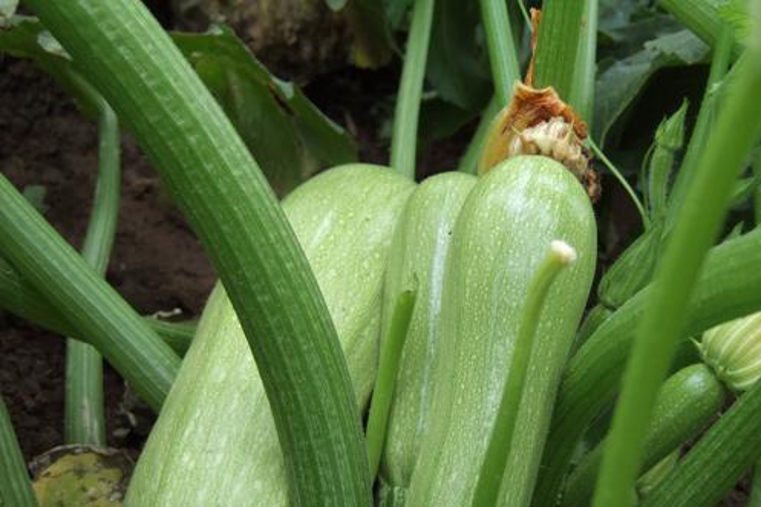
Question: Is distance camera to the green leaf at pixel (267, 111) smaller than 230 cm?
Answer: yes

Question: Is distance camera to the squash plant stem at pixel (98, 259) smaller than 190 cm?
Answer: yes

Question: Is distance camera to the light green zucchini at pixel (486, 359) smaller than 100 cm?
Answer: yes

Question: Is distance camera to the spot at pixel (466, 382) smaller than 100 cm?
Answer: yes

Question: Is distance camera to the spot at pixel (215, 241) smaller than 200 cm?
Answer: yes

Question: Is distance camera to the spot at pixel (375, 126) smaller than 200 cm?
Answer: yes

